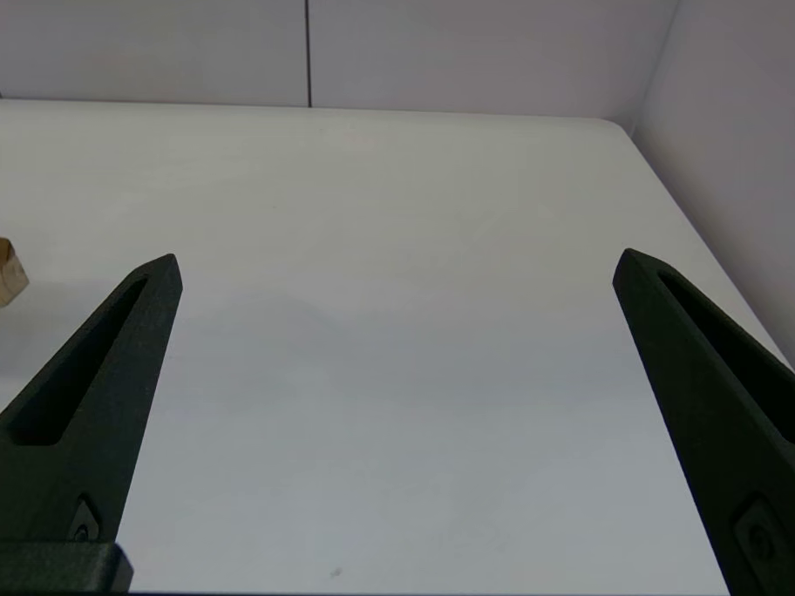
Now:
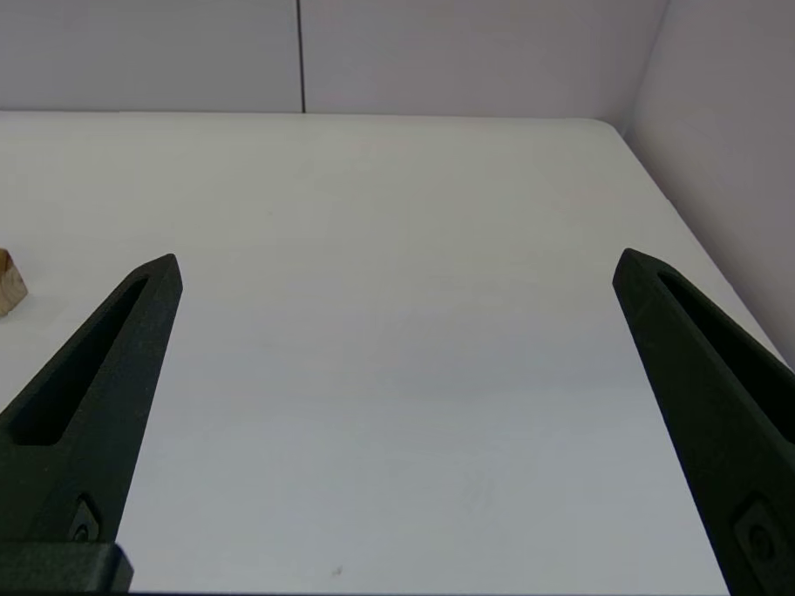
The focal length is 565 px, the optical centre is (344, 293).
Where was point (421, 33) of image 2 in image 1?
[429, 28]
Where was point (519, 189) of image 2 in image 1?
[525, 188]
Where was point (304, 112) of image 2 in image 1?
[310, 107]
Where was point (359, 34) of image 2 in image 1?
[366, 28]
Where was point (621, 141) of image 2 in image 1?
[628, 141]
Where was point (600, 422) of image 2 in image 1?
[602, 425]
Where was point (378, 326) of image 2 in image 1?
[380, 324]
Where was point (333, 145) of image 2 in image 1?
[338, 140]
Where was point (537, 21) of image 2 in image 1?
[546, 18]
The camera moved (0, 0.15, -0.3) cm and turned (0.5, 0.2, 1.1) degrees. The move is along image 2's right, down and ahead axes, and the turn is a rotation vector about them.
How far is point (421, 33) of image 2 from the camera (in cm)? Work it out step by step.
In image 1: (429, 28)
Lens distortion: small
Without the rotation = (429, 28) rotated by (-0.5, -0.2, -1.1) degrees = (422, 33)
Disparity in x = 422 - 421 = 1 px, too small to triangulate
Depth by eye ≈ 61.9 cm
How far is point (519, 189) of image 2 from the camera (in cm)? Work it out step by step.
In image 1: (525, 188)
Lens distortion: small
Without the rotation = (525, 188) rotated by (-0.5, -0.2, -1.1) degrees = (521, 190)
Disparity in x = 521 - 519 = 2 px, too small to triangulate
Depth by eye ≈ 55.3 cm
